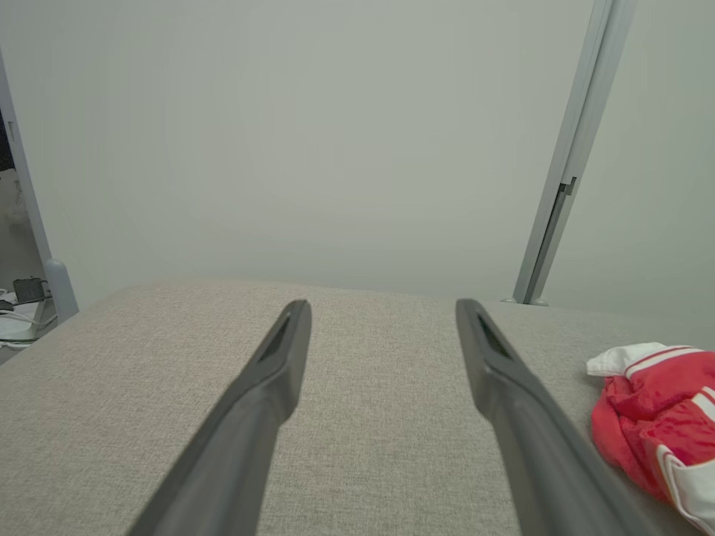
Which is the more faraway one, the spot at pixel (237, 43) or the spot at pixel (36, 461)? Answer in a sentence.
Between the spot at pixel (237, 43) and the spot at pixel (36, 461), the more distant from the lens is the spot at pixel (237, 43).
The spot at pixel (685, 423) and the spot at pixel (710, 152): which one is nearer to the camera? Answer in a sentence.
Of the spot at pixel (685, 423) and the spot at pixel (710, 152), nearest the camera position is the spot at pixel (685, 423).
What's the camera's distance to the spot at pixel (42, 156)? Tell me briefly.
The spot at pixel (42, 156) sits 662 mm from the camera.
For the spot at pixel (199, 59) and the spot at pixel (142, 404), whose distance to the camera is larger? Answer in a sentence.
For the spot at pixel (199, 59) versus the spot at pixel (142, 404), the deeper object is the spot at pixel (199, 59).
